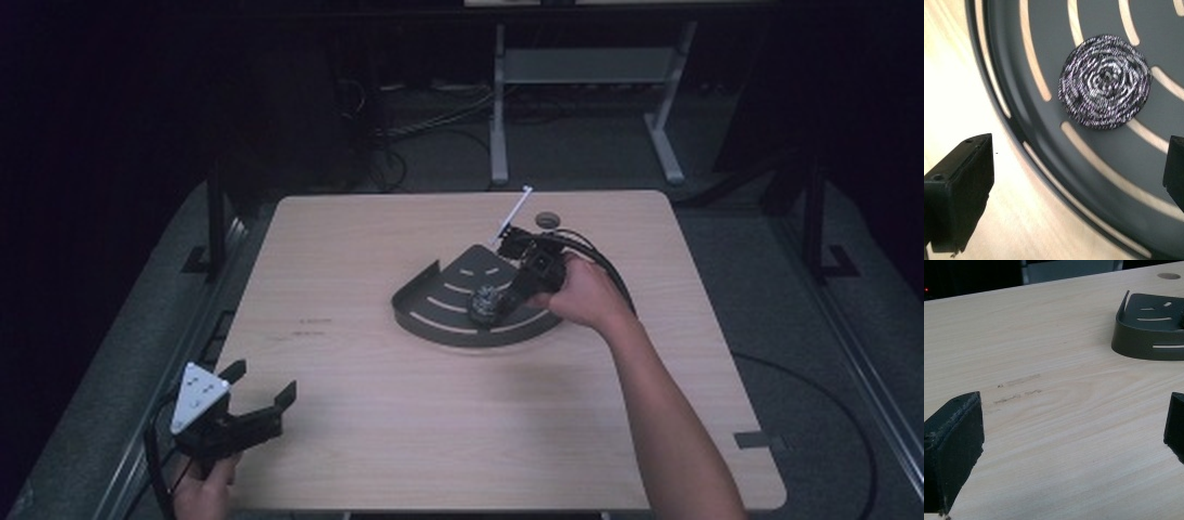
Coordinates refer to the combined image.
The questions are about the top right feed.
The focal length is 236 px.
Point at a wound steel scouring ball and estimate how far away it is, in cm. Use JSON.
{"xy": [1105, 81], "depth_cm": 14.5}
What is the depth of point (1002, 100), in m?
0.193
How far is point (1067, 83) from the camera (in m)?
0.152
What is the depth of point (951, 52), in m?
0.201
